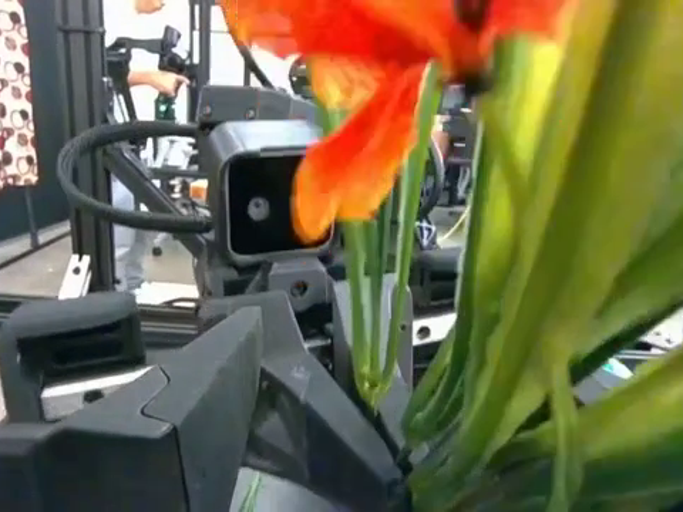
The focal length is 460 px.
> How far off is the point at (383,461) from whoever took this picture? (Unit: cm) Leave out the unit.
10.4
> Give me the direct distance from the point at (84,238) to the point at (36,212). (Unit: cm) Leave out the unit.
346.2
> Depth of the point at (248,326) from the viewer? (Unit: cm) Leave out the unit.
9.2
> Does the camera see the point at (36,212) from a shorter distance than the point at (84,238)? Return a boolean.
false
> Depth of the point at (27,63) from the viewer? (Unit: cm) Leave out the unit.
274.3
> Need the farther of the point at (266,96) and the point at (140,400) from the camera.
point at (266,96)
